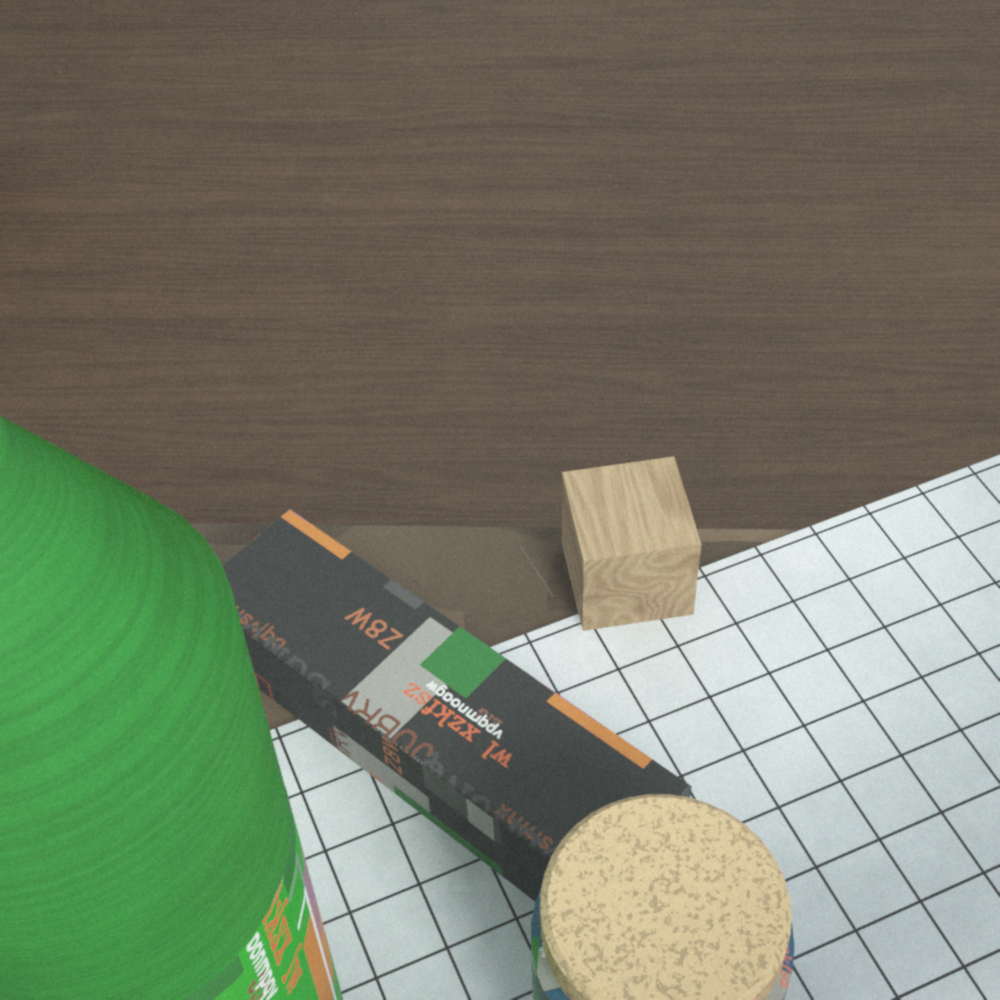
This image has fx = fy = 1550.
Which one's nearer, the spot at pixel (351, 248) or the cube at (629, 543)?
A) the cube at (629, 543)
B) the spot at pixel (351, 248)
A)

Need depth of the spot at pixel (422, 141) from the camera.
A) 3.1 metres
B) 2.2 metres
B)

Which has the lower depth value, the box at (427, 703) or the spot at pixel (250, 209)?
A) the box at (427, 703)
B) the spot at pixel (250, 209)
A)

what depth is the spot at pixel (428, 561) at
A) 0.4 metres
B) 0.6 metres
B)

